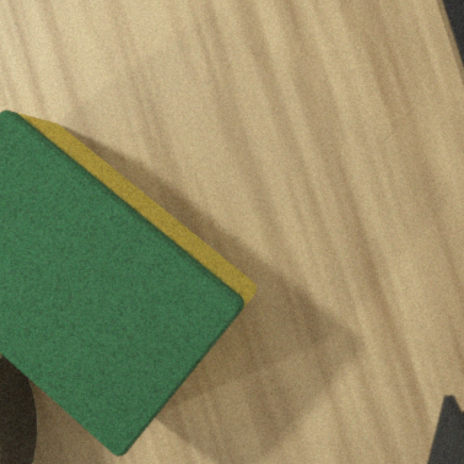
- Which do the jaws come closer to, the sponge or the point at (118, 88)?
= sponge
- What's the planar correction from the current tool axis to the point at (357, 0)? (in inches) No need to be exact. Digits only. Count right and down as positive.
= (+2, -2)
- What's the approach distance from the fingertips to the point at (379, 424)? (in inches) No need to be exact. Digits only.
= 2
- Exercise: find the lateral displacement from the fingertips to the point at (379, 424). (in inches) No need to be exact. Digits only. Use signs: + is right.
= +2
- Need depth of the point at (357, 0) from the camera. (in inches) No need to be exact. Digits only.
= 8
